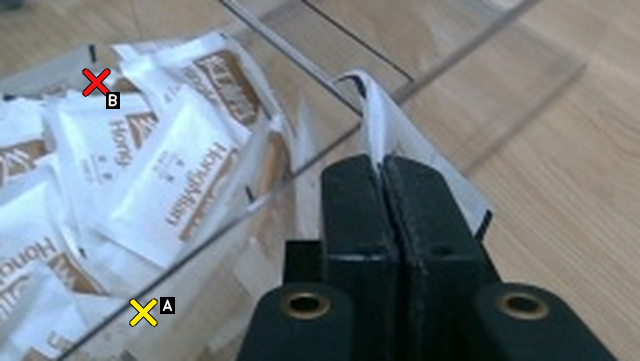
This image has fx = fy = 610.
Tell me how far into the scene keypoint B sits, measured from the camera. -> It's 277 mm away.
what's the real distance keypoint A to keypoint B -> My estimate is 133 mm.
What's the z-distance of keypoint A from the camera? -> About 187 mm from the camera.
